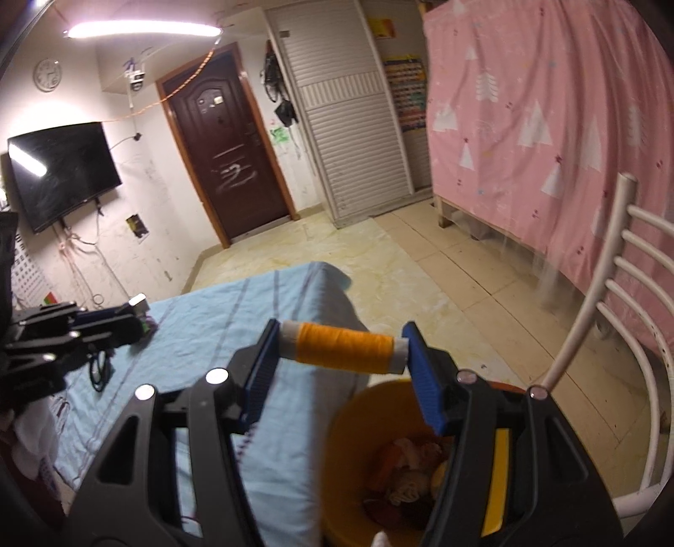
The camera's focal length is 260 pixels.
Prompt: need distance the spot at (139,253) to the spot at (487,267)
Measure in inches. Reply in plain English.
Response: Going straight from the spot at (139,253) to the spot at (487,267) covers 91.2 in.

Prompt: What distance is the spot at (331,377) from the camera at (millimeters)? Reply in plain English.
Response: The camera sees the spot at (331,377) at a depth of 228 mm.

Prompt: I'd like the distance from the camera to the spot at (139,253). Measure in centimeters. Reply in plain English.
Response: The depth of the spot at (139,253) is 148.2 cm.

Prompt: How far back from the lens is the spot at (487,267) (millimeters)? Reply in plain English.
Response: The range from the camera to the spot at (487,267) is 1291 mm.

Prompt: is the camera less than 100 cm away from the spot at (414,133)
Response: No.

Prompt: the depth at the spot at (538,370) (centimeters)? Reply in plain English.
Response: The camera is separated from the spot at (538,370) by 73.1 cm.

